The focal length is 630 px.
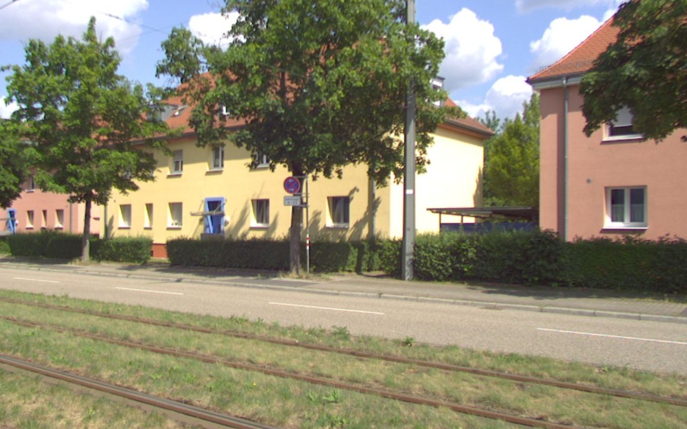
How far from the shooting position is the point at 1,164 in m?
36.3

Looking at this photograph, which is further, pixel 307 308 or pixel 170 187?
pixel 170 187

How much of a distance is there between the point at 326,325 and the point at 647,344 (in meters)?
4.93

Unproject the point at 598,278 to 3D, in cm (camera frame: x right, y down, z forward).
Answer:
(683, 172, 1874)

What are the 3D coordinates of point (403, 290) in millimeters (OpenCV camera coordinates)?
(1748, 2257, 19953)

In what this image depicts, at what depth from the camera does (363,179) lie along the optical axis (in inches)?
1078

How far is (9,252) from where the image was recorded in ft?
120

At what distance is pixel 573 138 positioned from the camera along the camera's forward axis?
23.0 metres

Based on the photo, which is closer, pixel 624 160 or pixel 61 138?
pixel 624 160

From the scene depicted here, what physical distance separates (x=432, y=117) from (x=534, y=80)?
13.4 feet

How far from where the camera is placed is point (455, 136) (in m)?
31.9

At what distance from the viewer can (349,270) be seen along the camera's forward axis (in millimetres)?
23611

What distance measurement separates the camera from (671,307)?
625 inches

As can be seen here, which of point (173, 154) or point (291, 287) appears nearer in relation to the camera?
point (291, 287)

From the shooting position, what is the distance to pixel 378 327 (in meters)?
11.4

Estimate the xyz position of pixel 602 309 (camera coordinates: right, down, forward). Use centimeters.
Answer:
(583, 212, 1577)

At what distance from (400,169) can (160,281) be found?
967cm

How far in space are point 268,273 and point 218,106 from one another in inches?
267

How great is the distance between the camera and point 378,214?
26931mm

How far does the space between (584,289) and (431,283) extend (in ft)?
14.5

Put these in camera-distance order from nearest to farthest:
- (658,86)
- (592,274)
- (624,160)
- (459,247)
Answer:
1. (658,86)
2. (592,274)
3. (459,247)
4. (624,160)

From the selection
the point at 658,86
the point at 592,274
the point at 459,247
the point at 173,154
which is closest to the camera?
the point at 658,86

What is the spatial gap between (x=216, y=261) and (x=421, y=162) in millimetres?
9506
